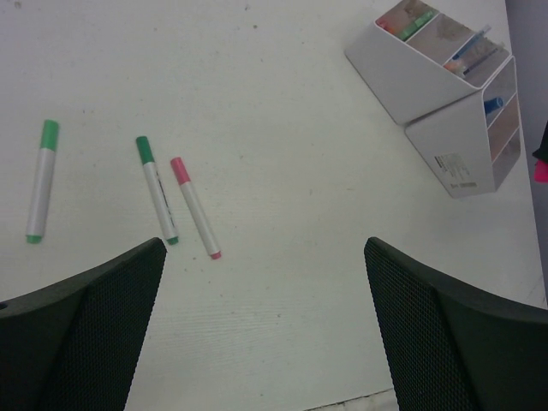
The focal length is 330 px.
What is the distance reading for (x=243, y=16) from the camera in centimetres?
44.0

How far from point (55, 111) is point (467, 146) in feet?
1.646

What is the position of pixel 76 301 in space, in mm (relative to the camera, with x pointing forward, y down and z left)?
(86, 24, 53)

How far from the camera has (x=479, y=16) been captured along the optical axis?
62.9cm

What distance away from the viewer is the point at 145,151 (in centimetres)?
36.3

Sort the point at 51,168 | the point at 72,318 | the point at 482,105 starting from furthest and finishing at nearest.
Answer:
the point at 482,105 > the point at 51,168 > the point at 72,318

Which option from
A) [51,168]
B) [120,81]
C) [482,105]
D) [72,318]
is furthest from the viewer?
[482,105]

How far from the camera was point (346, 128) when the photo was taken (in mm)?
477

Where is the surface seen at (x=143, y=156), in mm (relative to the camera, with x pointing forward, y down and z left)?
(363, -56, 148)

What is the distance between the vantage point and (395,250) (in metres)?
0.127

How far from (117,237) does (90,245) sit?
0.087 feet

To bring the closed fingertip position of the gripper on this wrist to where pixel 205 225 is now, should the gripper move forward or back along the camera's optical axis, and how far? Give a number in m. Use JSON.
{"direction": "forward", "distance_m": 0.229}

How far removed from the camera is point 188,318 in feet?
1.193

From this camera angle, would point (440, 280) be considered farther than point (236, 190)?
No

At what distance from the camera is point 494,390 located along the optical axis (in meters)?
0.067

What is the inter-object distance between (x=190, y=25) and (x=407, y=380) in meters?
0.441

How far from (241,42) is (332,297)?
1.157ft

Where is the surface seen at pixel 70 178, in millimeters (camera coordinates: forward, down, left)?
(339, -30, 214)

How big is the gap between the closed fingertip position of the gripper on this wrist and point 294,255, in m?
0.276

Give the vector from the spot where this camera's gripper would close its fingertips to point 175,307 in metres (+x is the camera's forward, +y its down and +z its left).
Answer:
(0.212, 0.084, 0.105)

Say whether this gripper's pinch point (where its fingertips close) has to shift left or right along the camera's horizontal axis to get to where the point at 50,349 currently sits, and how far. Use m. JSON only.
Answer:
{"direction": "left", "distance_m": 0.044}

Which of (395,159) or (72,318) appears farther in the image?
(395,159)

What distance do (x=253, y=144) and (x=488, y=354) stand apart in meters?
0.379

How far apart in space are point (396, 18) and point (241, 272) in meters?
0.404

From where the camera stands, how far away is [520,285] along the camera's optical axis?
56.9cm

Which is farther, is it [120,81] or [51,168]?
[120,81]

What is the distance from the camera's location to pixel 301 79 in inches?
18.13
